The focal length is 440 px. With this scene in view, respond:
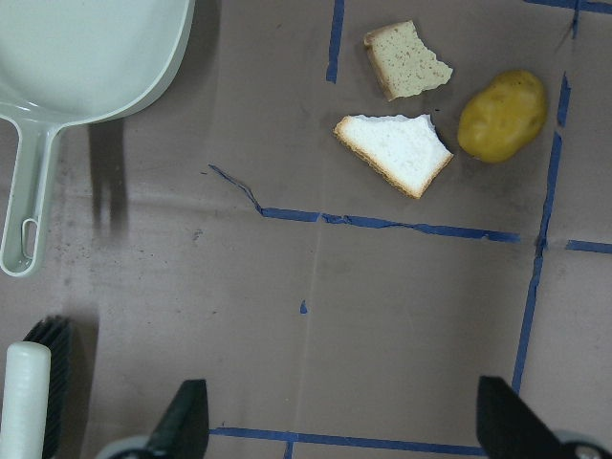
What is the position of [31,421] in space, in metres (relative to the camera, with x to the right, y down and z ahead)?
(-0.254, 0.176, 0.405)

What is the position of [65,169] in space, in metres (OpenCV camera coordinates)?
(-0.239, -0.059, 0.438)

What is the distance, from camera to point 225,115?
17.21 inches

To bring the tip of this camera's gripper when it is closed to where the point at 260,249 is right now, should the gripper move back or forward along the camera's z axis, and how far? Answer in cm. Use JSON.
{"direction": "forward", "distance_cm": 29.4}

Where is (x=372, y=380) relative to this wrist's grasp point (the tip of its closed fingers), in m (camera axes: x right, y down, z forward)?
(0.057, 0.103, 0.314)

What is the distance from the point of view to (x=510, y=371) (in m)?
0.479

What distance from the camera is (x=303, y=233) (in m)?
0.454

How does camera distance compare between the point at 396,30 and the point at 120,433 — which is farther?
the point at 120,433

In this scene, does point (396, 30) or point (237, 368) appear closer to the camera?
point (396, 30)

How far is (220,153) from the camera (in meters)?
0.441

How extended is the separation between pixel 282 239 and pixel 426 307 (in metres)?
0.167

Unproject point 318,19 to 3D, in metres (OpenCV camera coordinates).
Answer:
(0.011, -0.203, 0.430)

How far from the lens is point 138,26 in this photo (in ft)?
1.383

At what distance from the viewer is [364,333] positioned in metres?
0.468

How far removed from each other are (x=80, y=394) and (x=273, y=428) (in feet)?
0.674

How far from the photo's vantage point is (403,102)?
17.40 inches

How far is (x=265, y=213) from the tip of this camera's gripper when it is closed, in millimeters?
304

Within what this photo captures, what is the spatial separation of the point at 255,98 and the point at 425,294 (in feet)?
0.863

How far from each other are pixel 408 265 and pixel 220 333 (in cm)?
20.8

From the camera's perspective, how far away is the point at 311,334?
1.528 ft

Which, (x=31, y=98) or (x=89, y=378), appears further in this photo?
(x=89, y=378)

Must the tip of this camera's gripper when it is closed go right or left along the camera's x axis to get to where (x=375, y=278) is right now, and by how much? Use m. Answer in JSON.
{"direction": "right", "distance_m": 0.058}

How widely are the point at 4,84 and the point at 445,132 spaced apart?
1.417 feet

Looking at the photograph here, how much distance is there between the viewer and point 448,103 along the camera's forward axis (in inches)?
17.47

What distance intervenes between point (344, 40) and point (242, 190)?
0.178 meters
